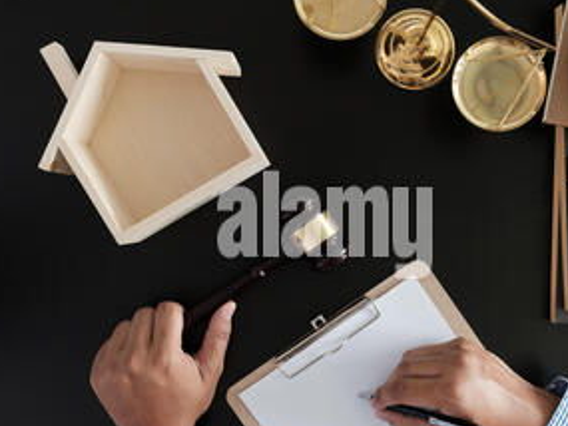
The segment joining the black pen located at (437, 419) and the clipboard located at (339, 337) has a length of 12.2 cm.
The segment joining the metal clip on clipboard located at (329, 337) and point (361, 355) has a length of 3.8 cm.
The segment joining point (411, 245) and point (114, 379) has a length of 31.5 cm.
